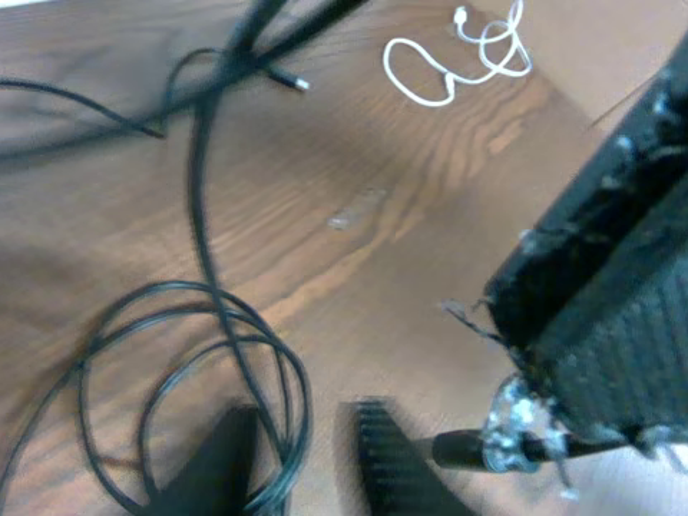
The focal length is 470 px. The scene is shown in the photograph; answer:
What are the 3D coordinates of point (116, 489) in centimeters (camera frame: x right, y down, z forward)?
(-12.3, 12.5, 24.1)

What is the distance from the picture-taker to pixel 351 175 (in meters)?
0.444

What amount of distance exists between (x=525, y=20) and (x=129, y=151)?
0.655 m

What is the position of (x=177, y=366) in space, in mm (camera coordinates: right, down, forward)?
(-106, 68, 287)

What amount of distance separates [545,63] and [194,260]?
67.0cm

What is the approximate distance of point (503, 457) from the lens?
9.6 cm

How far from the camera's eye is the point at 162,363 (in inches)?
11.14

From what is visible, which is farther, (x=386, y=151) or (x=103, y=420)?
(x=386, y=151)

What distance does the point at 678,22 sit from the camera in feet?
2.076

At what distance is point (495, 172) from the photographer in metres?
0.559

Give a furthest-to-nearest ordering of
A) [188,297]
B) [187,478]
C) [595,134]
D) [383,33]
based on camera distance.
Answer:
[595,134]
[383,33]
[188,297]
[187,478]

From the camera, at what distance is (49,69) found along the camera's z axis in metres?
0.345

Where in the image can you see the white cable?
(449, 91)

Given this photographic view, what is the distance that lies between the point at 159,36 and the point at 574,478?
1.727 ft

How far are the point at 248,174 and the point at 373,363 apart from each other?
0.605ft

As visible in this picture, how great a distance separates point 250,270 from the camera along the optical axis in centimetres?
34.5

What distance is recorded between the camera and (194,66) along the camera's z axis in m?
0.419

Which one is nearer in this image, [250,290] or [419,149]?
[250,290]
